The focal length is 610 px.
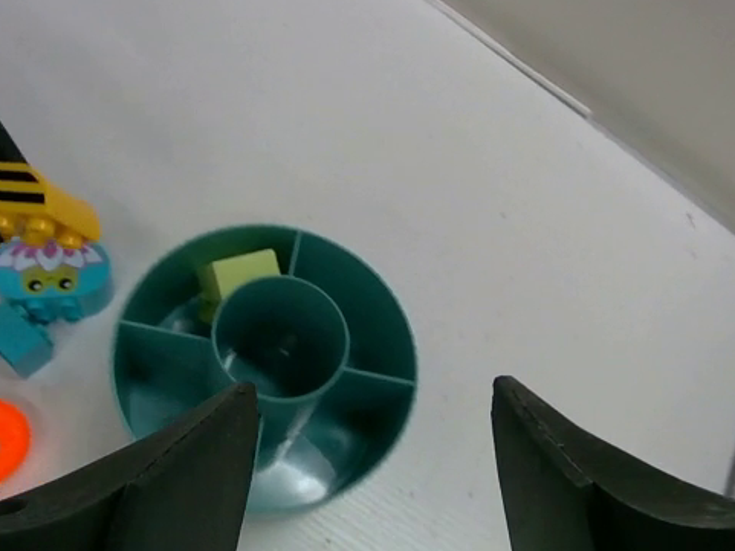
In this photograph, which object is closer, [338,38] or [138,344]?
[138,344]

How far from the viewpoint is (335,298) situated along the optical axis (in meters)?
0.362

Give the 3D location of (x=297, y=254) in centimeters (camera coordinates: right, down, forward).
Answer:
(-3.8, -1.1, 33.6)

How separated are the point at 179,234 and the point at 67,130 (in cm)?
10.8

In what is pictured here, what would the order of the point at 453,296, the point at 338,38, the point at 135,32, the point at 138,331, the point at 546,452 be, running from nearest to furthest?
1. the point at 546,452
2. the point at 138,331
3. the point at 453,296
4. the point at 135,32
5. the point at 338,38

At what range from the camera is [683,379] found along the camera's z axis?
1.589 ft

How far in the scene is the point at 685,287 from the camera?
0.532 m

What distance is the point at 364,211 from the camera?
1.538ft

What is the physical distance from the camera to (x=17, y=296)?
0.337 metres

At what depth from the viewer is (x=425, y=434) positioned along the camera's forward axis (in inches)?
15.68

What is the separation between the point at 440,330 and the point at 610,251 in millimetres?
194

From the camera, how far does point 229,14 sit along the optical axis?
524 millimetres

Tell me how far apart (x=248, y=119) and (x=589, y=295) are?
30.8 centimetres

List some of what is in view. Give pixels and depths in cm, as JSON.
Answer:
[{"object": "light green brick", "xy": [243, 273], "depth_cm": 30.4}, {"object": "bowl", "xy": [401, 353], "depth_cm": 32.6}]

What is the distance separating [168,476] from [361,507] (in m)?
0.297

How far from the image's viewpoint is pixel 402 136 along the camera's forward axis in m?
0.517

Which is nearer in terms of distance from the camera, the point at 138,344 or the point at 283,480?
the point at 138,344

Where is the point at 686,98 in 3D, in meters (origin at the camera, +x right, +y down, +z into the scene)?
(0.303, -0.168, 0.565)
